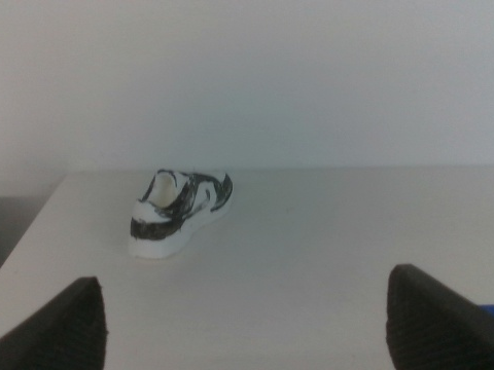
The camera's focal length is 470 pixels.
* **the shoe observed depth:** 19.1 inches
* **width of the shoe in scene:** 3.2 inches
